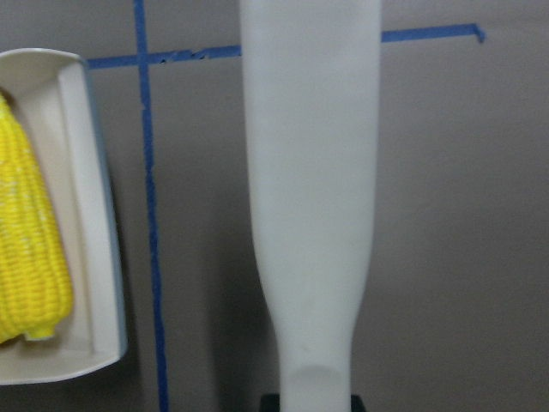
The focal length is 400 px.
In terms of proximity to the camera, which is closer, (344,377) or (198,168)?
(344,377)

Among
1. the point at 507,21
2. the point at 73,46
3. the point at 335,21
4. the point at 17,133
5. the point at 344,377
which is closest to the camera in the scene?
the point at 335,21

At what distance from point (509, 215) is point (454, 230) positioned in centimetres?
5.1

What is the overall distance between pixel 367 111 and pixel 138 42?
0.326 meters

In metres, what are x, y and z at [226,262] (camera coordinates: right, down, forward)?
(-0.047, 0.055, 0.382)

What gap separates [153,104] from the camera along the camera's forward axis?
37.7 centimetres

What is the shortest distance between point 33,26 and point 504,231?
19.55 inches

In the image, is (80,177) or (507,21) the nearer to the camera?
(80,177)

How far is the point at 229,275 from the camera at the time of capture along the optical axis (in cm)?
38.1

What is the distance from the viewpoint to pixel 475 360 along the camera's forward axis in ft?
1.232

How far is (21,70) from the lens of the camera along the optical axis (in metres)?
0.306

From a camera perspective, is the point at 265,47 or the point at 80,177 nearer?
the point at 265,47

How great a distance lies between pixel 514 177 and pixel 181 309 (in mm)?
338

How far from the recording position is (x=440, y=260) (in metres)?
0.374

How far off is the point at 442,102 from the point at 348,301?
0.971 feet

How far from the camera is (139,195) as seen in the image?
37.9 cm

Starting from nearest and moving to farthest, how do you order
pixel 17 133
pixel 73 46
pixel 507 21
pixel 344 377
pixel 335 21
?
pixel 335 21
pixel 344 377
pixel 17 133
pixel 507 21
pixel 73 46

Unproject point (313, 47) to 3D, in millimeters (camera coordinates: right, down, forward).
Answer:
(11, -46, 116)

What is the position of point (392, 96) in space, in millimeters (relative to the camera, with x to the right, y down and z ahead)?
(109, -101, 370)

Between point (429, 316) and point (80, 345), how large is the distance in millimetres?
310

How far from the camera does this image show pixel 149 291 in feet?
1.256

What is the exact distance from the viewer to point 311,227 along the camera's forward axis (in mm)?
126

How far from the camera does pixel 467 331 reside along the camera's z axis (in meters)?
0.375
